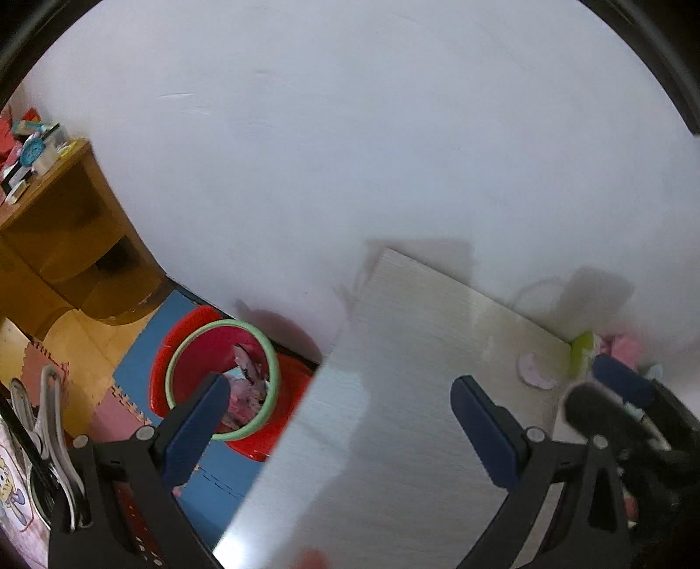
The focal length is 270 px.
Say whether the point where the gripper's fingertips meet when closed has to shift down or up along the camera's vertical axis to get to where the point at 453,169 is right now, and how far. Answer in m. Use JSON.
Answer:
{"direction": "up", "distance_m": 0.140}

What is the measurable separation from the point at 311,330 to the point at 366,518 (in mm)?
498

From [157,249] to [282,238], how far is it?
67.0 cm

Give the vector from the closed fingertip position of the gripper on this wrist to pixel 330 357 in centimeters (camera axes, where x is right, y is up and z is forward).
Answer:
(-0.9, -1.8, 9.9)

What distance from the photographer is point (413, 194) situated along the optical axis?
0.749 feet

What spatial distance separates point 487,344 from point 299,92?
307 mm

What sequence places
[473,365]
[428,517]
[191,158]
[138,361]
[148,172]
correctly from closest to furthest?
[428,517], [473,365], [191,158], [148,172], [138,361]

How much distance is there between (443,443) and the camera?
203 millimetres

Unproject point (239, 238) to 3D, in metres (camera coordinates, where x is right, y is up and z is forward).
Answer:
(-0.179, 0.104, 0.440)

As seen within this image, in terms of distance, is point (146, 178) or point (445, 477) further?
point (146, 178)

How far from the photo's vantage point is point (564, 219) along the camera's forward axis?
162mm

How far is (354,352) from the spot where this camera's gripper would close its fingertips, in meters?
0.107

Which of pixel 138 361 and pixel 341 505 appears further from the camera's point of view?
pixel 138 361

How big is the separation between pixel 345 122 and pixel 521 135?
0.475ft

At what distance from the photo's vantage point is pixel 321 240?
0.346 m

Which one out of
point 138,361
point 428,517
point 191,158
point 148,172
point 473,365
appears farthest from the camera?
point 138,361

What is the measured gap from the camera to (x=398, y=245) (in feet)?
0.952

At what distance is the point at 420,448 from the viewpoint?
0.200 metres

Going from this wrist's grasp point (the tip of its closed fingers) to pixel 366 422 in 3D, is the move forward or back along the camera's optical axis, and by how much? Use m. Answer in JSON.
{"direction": "forward", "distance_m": 0.077}

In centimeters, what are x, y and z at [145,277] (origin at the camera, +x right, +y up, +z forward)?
(-86.9, 8.9, 95.7)

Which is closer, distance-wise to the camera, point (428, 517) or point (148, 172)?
point (428, 517)

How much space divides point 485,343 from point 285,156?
0.290m

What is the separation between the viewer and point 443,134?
16.7 centimetres

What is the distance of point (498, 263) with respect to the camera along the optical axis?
0.239 meters

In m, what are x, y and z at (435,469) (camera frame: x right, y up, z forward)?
(0.084, -0.152, 0.191)

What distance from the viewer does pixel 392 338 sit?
246mm

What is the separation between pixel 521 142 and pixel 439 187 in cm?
8.6
